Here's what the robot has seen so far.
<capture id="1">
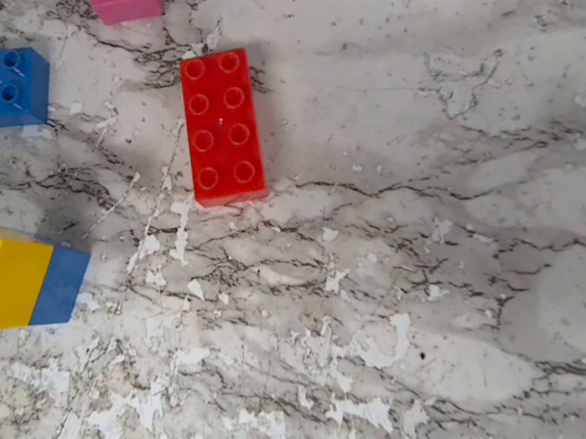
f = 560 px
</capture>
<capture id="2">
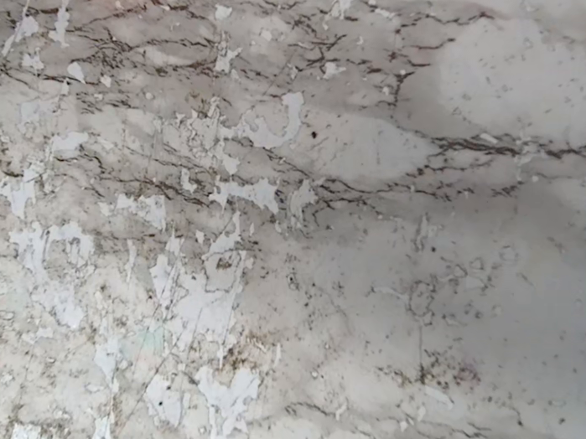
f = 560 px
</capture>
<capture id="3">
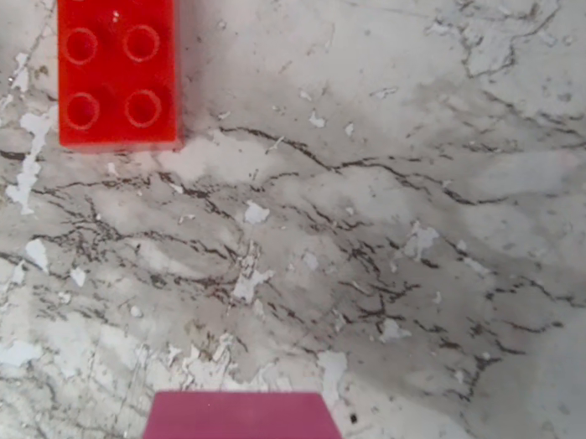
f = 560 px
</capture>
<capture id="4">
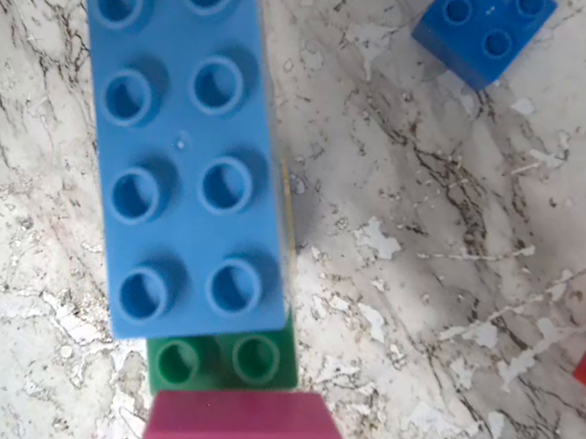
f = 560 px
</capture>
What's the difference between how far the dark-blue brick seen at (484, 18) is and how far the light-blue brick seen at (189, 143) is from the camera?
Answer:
~9.6 centimetres
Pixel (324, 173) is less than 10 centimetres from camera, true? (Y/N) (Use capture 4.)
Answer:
N
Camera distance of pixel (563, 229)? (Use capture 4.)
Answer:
~21.4 centimetres
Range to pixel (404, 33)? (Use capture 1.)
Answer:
~27.2 centimetres
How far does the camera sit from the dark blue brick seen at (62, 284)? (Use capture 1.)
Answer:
~24.2 centimetres
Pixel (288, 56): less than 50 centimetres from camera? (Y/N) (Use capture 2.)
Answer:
Y
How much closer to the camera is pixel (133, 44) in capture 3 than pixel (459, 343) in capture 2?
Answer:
7.7 centimetres
